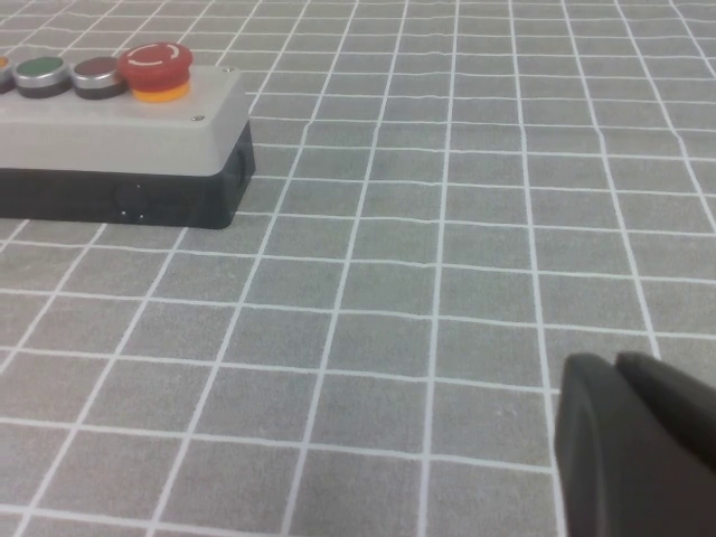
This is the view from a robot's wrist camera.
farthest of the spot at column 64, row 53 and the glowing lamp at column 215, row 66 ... Not visible
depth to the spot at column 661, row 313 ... 315 millimeters
